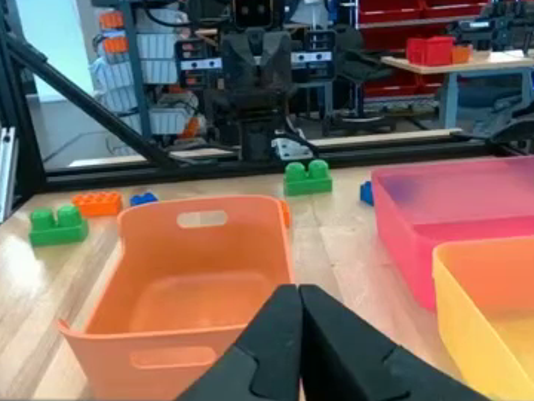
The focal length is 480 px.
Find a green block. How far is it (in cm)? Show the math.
Position in the image: (64, 227)
Edge pixels: (31, 229), (86, 222)
Apparent size = √((86 - 31)² + (229 - 222)²) = 55 px
Actual size ≈ 6.2 cm
Depth = focal length · actual size / apparent size = 480 · 6.2 / 55 = 54.1 cm
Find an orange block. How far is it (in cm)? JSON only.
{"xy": [97, 204], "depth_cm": 63.9}
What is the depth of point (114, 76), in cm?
268.8
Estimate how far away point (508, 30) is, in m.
2.460
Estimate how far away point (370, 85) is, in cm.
386.4
